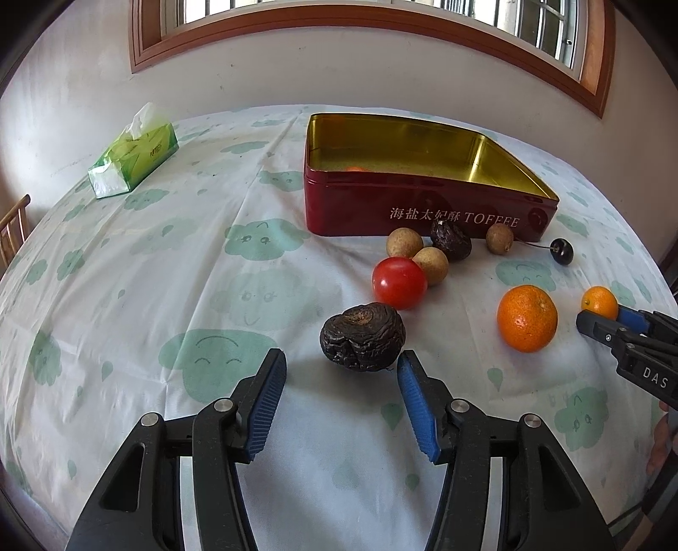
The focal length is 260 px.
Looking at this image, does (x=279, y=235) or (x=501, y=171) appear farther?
(x=501, y=171)

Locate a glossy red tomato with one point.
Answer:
[399, 283]

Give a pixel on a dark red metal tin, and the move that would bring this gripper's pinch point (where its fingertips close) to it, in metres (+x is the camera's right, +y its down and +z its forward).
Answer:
(424,204), offset (0.059, -0.094, 0.041)

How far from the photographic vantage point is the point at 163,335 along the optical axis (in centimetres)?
12.9

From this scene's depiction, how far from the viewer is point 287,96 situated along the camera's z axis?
0.549 m

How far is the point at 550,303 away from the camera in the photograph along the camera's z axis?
119mm

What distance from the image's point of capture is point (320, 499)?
84 millimetres

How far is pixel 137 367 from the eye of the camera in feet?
0.371

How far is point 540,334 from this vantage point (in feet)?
0.371

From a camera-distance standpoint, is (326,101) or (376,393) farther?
(326,101)

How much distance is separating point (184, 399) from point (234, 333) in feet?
0.155

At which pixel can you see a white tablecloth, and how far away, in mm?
(170, 276), 158 mm

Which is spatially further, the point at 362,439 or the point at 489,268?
the point at 489,268

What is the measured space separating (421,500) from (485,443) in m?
0.058

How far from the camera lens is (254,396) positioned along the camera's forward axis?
0.080 meters

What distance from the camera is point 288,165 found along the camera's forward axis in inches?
10.43

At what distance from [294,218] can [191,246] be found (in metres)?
0.085

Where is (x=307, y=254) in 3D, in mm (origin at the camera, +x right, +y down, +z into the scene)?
(-23, -22, 175)

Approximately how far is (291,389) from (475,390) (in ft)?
0.313

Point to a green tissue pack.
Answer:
(134, 155)

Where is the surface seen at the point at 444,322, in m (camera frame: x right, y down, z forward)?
(0.061, 0.021, 0.145)
